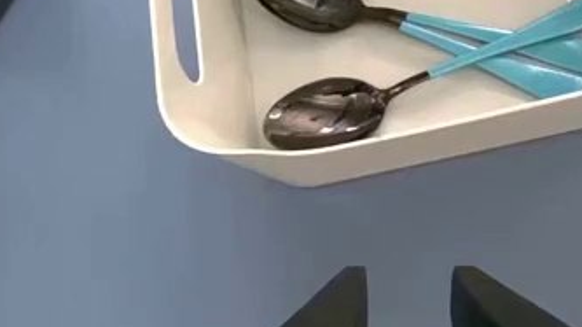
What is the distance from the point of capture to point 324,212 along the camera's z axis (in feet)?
0.850

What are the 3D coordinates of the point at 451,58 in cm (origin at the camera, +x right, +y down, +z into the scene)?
(7.4, -4.8, 25.6)

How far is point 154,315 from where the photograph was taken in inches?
10.65

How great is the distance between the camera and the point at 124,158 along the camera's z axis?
0.300 metres

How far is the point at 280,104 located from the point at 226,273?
3.20 inches

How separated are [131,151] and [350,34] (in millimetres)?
124

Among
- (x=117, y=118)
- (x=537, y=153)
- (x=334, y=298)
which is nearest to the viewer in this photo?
(x=334, y=298)

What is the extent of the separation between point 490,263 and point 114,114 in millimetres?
202

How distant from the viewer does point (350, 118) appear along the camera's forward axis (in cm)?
24.6

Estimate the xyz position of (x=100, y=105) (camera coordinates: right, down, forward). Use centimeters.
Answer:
(-9.7, -2.9, 31.4)

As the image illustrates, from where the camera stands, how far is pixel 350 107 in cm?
24.8

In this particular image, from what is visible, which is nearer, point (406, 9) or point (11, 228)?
point (406, 9)

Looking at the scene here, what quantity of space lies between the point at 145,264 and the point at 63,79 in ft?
0.380

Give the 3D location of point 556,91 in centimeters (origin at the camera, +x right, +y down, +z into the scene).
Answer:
(11.4, -3.1, 23.3)

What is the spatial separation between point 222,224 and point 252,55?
8.4 cm

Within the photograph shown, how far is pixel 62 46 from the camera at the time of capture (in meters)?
0.333

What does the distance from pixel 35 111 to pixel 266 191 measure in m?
0.141

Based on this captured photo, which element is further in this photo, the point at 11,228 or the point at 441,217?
the point at 11,228

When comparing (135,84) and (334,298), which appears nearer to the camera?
(334,298)

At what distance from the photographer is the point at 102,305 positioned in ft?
0.921

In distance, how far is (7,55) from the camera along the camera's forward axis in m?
0.342

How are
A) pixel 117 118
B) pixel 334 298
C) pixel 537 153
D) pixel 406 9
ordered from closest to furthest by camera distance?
1. pixel 334 298
2. pixel 537 153
3. pixel 406 9
4. pixel 117 118

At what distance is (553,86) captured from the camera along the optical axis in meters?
0.234
